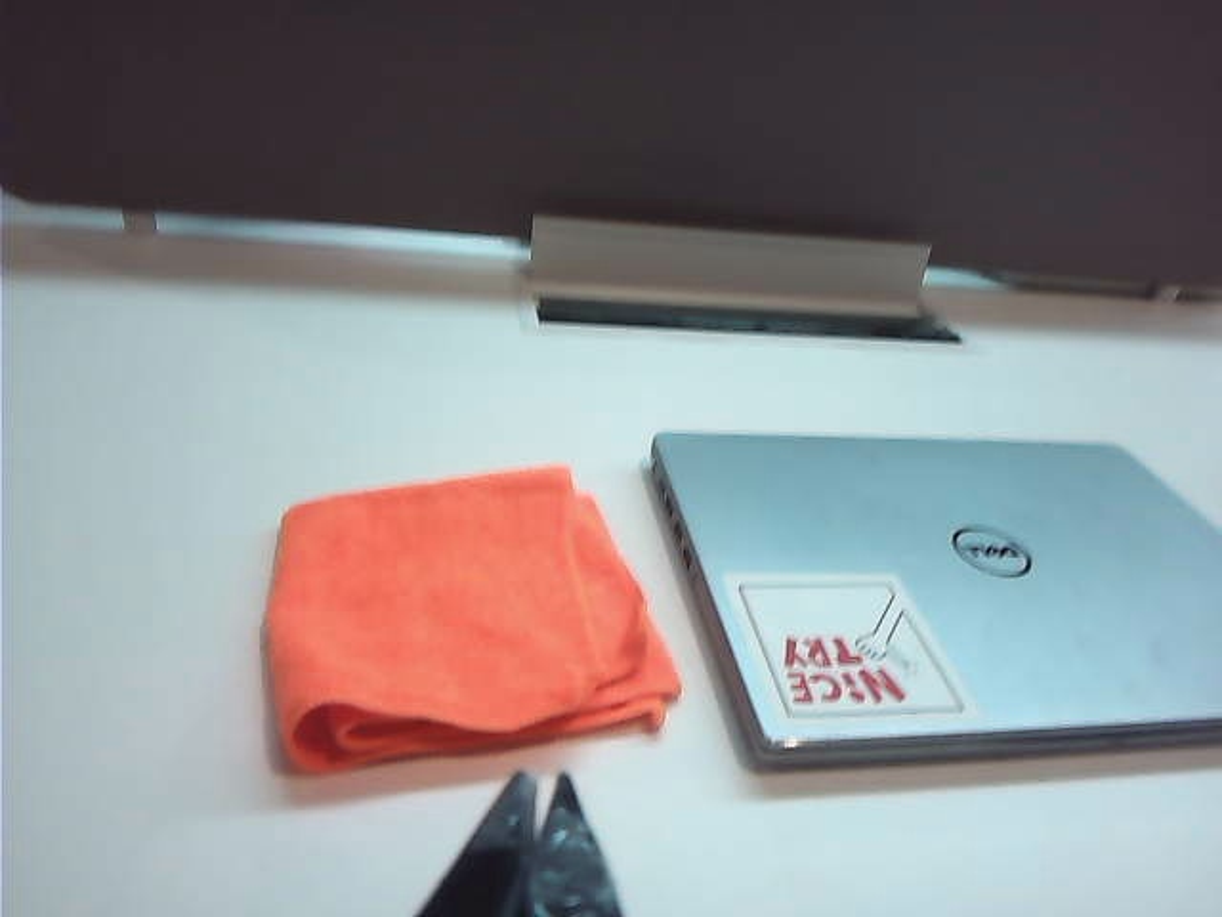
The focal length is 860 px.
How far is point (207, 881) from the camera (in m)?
0.278
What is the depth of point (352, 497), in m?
0.423
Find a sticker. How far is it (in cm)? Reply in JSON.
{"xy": [846, 640], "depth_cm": 38.3}
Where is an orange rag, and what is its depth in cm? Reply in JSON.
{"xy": [464, 612], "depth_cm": 37.8}
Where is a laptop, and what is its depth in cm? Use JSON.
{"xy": [913, 600], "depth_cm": 41.3}
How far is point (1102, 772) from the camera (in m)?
0.366
